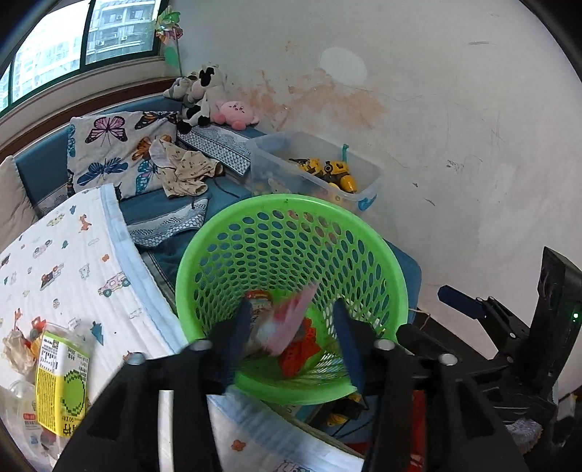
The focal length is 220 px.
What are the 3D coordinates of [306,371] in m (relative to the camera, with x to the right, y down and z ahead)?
(0.028, 0.207, 0.333)

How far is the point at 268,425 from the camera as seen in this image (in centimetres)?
15.5

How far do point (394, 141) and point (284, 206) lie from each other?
594 millimetres

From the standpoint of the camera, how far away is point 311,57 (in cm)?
64.3

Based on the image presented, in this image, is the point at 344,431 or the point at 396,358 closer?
the point at 396,358

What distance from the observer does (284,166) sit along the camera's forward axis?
626mm

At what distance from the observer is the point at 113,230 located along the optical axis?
0.878 ft

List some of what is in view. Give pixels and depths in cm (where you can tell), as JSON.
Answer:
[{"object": "yellow-green drink carton", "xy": [62, 385]}, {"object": "crumpled wrapper", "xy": [16, 349]}, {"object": "cartoon-print bedsheet", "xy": [66, 261]}, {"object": "pink snack wrapper", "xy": [287, 327]}, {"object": "green perforated basket", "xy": [291, 207], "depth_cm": 32.6}]

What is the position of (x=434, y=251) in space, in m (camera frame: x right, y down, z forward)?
(0.571, 0.017, 0.755)

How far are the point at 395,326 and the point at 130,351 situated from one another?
28.6cm

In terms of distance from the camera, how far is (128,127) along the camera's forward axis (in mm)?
713

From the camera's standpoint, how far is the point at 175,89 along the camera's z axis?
33.61 inches

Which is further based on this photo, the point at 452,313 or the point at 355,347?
the point at 452,313

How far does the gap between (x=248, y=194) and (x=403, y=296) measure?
763mm

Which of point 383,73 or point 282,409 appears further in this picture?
point 383,73

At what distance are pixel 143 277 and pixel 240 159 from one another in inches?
28.42

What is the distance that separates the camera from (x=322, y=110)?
76.3cm

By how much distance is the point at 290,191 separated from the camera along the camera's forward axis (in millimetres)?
694
